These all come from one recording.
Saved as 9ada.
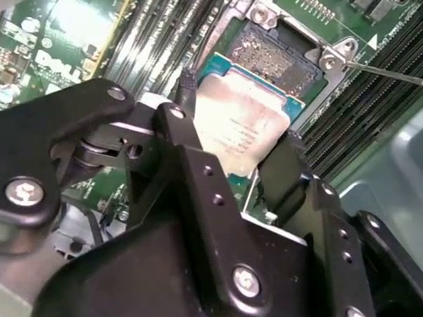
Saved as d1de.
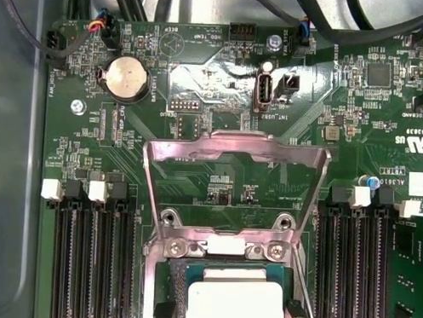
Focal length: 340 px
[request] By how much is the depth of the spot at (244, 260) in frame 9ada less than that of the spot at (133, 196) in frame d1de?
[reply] 0.095 m
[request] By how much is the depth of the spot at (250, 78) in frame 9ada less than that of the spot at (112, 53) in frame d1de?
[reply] 0.026 m
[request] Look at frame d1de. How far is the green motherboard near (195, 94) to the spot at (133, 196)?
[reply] Approx. 0.057 m
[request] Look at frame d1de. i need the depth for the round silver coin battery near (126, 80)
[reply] Approx. 0.161 m
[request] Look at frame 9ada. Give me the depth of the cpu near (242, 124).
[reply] Approx. 0.144 m
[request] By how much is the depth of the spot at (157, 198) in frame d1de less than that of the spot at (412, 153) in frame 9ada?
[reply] 0.034 m
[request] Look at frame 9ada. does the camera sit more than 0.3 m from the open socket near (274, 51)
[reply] No
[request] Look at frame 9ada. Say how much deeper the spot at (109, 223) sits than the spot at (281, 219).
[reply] Approx. 0.116 m
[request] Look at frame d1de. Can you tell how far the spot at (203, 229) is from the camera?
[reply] Approx. 0.159 m
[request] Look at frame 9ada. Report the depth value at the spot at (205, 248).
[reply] Approx. 0.065 m
